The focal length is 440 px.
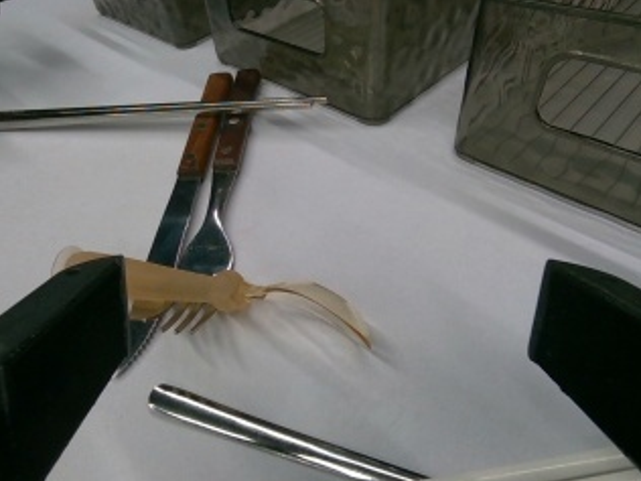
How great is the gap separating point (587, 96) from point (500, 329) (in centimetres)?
16.0

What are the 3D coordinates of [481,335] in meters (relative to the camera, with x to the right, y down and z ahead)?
(0.056, 0.033, 0.160)

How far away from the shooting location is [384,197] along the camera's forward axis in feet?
0.69

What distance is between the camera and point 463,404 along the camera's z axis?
0.14 meters

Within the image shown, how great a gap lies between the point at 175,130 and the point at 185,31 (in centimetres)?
11.9

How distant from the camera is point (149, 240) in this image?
7.83 inches

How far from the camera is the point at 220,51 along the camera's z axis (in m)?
0.31

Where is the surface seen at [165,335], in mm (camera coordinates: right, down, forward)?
(-60, 37, 165)

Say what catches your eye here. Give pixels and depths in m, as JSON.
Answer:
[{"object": "shiny metal handle", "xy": [280, 439], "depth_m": 0.137}, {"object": "translucent plastic spoon", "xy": [189, 287], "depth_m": 0.159}]

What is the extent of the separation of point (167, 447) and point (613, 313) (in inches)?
4.97

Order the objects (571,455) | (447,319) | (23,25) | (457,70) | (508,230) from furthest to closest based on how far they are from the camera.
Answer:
(23,25), (457,70), (508,230), (447,319), (571,455)

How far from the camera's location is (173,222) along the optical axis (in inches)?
7.85

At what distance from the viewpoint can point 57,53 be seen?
1.158 ft

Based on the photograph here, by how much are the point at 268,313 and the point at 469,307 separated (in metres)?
0.07

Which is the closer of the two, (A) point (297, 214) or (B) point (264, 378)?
(B) point (264, 378)

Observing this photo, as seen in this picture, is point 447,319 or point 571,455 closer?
point 571,455

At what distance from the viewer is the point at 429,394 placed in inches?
5.77

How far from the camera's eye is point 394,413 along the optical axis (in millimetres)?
143
